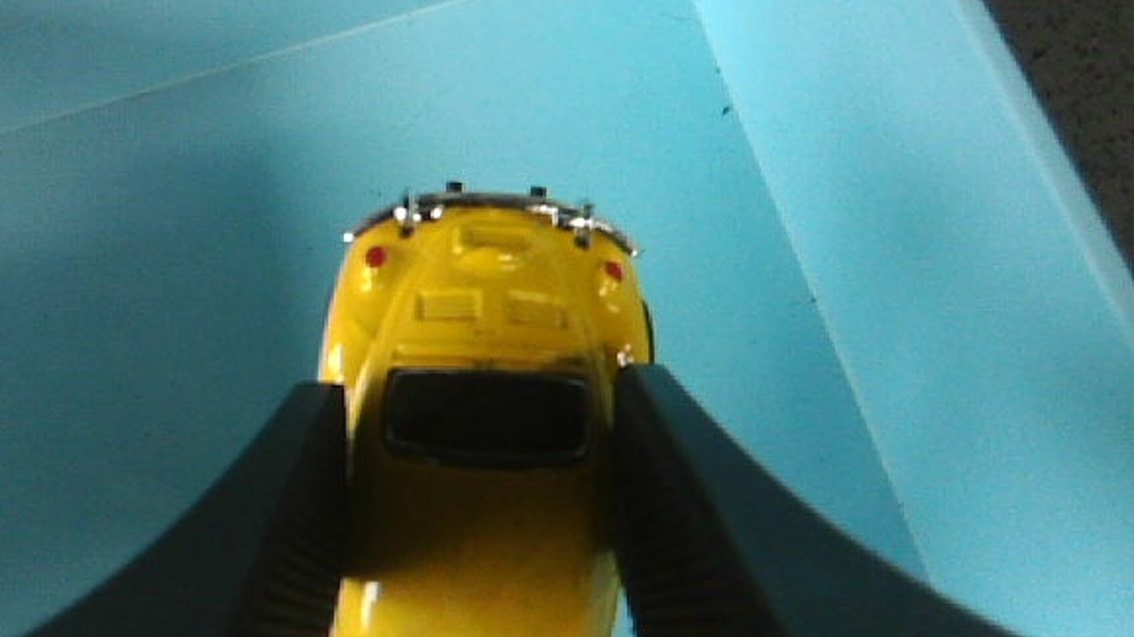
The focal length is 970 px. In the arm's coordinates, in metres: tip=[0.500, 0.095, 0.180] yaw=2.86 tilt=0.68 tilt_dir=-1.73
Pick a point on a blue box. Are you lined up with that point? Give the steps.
Blue box: pixel (201, 6)
Where the gripper would land if it went straight down: (502, 470)
Gap right in the picture ≈ -0.084 m
Gap up in the picture ≈ 0.115 m
Picture right, in the arm's axes = (cos(yaw), sin(yaw)) = (cos(2.86), sin(2.86)) = (-0.961, 0.278)
Picture up, in the arm's axes = (-sin(yaw), cos(yaw)) = (-0.278, -0.961)
Move = gap right × picture right + gap up × picture up = -0.084 × (-0.961, 0.278) + 0.115 × (-0.278, -0.961) = (0.049, -0.134) m
Target = tip + move = (0.500, 0.095) + (0.049, -0.134) = (0.549, -0.039) m
Length of the move = √(0.049² + (-0.134)²) = 0.143 m
Lined up (within 0.02 m)? 0.143 ≥ 0.02, so no
